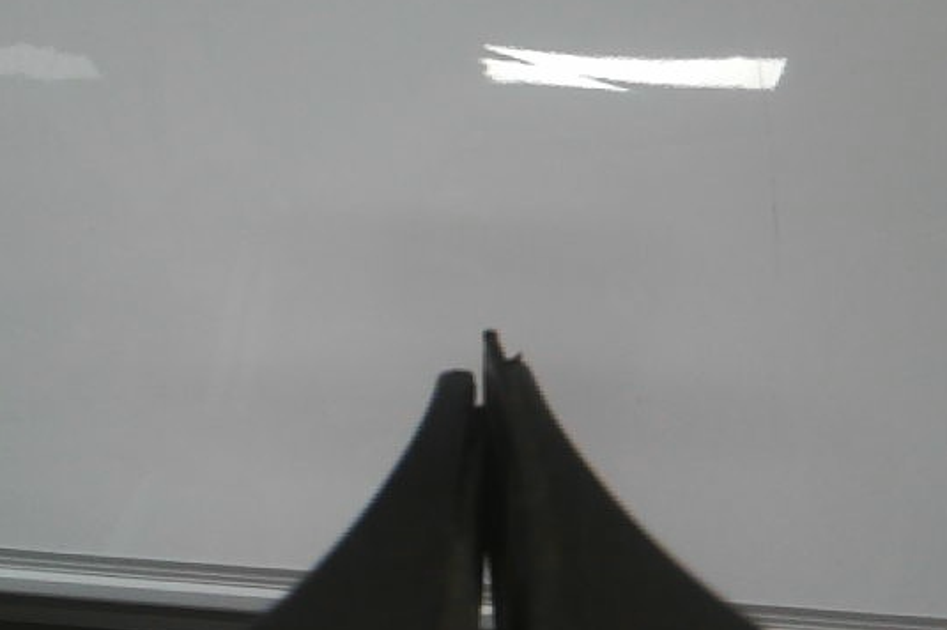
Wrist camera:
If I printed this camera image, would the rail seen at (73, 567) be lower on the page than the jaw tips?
Yes.
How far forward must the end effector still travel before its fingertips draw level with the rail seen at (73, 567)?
Approximately 19.2 centimeters.
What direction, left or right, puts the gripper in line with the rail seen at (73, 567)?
Left for the rail seen at (73, 567).
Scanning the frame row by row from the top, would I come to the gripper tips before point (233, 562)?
Yes.
